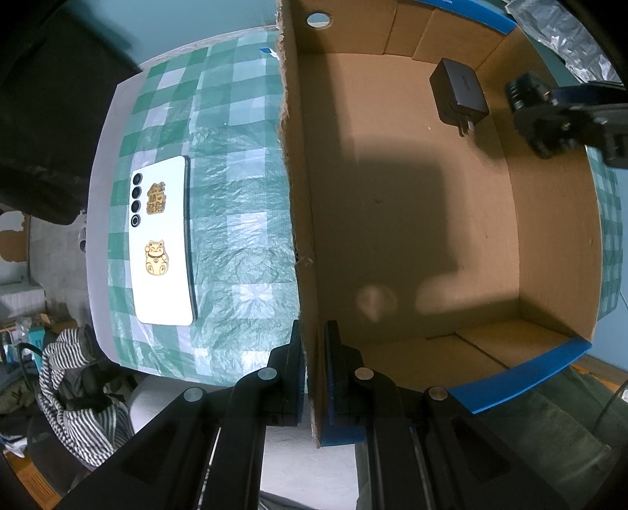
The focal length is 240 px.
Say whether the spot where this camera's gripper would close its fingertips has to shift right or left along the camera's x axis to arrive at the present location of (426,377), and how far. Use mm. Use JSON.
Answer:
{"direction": "right", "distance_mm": 74}

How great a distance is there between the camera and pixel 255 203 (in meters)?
0.195

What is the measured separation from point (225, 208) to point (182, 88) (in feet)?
0.552

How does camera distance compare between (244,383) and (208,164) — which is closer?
(244,383)

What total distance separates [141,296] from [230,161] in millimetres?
159

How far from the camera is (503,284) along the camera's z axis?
19.0 cm

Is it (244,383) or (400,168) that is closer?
(244,383)

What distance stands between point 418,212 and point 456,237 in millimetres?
44

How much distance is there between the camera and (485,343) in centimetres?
15.5

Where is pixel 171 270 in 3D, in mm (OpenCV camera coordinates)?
(-130, 6, 195)

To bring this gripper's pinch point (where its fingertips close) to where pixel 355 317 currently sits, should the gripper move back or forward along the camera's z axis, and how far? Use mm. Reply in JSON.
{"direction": "forward", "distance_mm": 65}

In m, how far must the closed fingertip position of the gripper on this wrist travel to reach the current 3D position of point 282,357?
0.041

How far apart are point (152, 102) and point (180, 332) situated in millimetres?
266

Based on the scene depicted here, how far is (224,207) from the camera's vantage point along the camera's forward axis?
7.70 inches

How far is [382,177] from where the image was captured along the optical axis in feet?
0.618

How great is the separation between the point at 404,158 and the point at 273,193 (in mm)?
119

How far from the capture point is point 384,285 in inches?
7.61

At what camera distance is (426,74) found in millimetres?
180

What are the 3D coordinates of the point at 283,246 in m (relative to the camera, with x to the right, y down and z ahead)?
(-0.023, -0.015, 0.197)

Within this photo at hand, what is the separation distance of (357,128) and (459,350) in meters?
0.207

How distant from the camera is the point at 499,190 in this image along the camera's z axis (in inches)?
7.27

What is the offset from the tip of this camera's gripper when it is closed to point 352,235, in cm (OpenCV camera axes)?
(3.3, -5.8, 6.1)

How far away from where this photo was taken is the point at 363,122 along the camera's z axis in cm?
18.6

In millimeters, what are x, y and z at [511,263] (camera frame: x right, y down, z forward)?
(209, -1, 188)

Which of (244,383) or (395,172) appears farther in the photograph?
(395,172)
